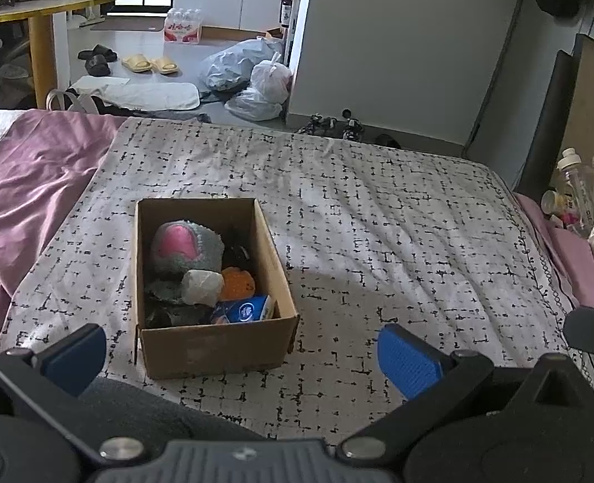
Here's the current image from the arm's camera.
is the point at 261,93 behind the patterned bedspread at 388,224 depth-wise Yes.
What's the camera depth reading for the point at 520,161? 148.1 cm.
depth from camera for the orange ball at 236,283 47.9 cm.
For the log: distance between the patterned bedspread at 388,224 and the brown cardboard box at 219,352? 40.5 cm.
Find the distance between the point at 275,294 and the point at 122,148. 46.7 cm.
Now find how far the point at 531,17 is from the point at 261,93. 124.1 cm.
